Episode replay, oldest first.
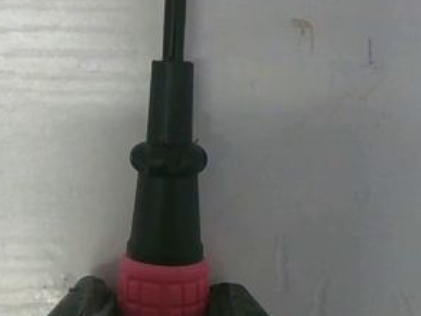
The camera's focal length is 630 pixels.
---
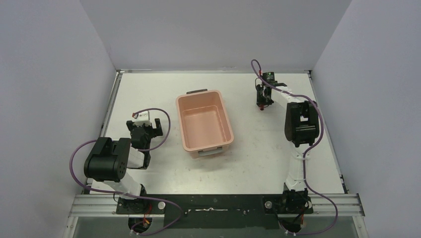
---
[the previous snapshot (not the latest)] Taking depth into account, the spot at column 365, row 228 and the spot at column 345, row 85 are 34 millimetres apart.
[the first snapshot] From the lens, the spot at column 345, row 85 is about 140 millimetres away.
